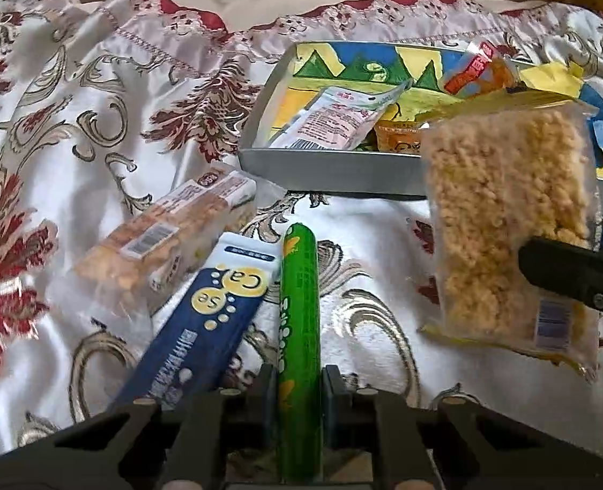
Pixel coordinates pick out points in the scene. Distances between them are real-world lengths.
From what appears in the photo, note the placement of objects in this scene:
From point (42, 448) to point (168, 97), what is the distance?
1.353 ft

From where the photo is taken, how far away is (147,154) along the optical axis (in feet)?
1.061

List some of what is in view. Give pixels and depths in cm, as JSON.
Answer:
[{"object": "blue box", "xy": [198, 325], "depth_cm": 17.4}, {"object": "silver tray", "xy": [329, 169], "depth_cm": 26.3}, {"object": "green sausage stick", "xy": [298, 291], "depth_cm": 17.6}]

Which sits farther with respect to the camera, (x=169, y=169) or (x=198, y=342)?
(x=169, y=169)

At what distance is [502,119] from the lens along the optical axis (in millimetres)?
133

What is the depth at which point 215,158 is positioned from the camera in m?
0.304

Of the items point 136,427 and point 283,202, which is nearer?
point 136,427

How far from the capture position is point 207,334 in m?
0.170

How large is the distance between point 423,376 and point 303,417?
0.235 ft

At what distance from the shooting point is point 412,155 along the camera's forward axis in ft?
0.804

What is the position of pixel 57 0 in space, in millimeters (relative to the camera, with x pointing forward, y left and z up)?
(377, 318, 332)

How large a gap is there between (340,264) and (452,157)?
8.4cm

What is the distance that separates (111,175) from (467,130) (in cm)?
23.7

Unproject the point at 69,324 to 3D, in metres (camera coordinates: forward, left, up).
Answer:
(0.160, 0.108, -0.035)

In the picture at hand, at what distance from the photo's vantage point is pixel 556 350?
5.27 inches

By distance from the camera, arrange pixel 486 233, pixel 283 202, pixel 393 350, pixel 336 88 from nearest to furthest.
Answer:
pixel 486 233 < pixel 393 350 < pixel 283 202 < pixel 336 88

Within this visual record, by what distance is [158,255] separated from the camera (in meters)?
0.184

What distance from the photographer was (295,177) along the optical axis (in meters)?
0.273
